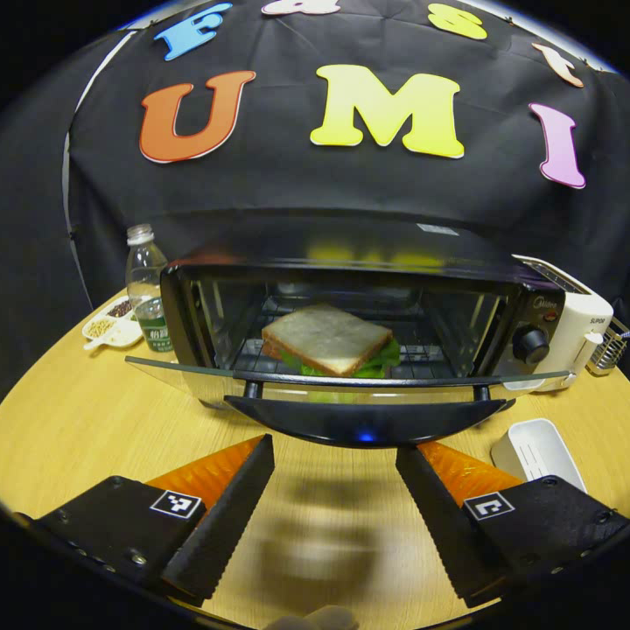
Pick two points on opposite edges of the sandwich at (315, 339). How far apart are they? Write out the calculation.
Physical span ≈ 14.9 cm
Endpoints: (261, 335), (397, 345)
Span in pixels = √((397 − 261)² + (345 − 335)²) = 136 px
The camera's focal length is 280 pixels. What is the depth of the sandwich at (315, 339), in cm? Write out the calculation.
Distance from the camera = focal length × physical span ÷ span in pixels = 280 × 14.9 ÷ 136 = 30.7 cm
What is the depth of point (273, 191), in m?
0.539
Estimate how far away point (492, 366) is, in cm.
23.0
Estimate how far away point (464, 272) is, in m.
0.191
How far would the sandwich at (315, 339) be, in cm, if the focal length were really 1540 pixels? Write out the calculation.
Distance from the camera = focal length × physical span ÷ span in pixels = 1540 × 14.9 ÷ 136 = 168.7 cm
